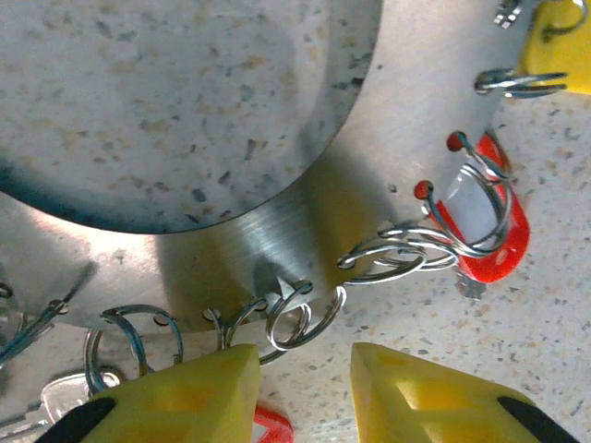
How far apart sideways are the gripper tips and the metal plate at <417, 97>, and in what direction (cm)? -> 2.6 centimeters to the right
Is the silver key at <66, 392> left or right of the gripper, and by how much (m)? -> 0.061 meters to the left
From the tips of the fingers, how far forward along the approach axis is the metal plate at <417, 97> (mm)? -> 20 millimeters
